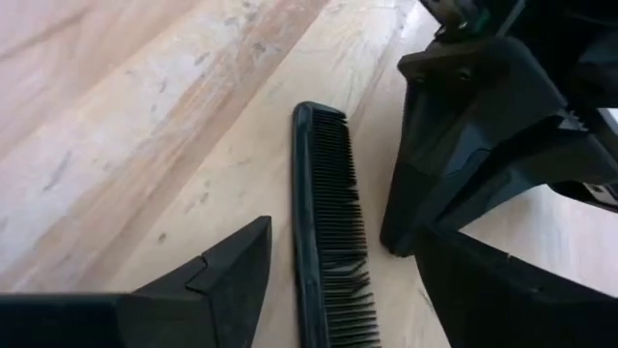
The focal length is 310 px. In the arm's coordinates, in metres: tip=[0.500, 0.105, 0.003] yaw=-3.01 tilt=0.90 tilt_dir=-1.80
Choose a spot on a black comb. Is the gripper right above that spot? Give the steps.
Black comb: at (328, 222)
Going straight down, the gripper lands at: (330, 235)
Offset right in the image ≈ 0.000 m
Offset up in the image ≈ 0.004 m
Image right, in the arm's axes = (cos(yaw), sin(yaw)) = (cos(-3.01), sin(-3.01)) = (-0.991, -0.131)
Image up, in the arm's axes = (-sin(yaw), cos(yaw)) = (0.131, -0.991)
Move = offset right × image right + offset up × image up = 0.000 × (-0.991, -0.131) + 0.004 × (0.131, -0.991) = (0.001, -0.004) m
Goal = tip + move = (0.500, 0.105) + (0.001, -0.004) = (0.501, 0.101) m
Distance to move = √(0.001² + (-0.004)²) = 0.004 m
Lined up (within 0.02 m)? 0.004 < 0.02, so yes
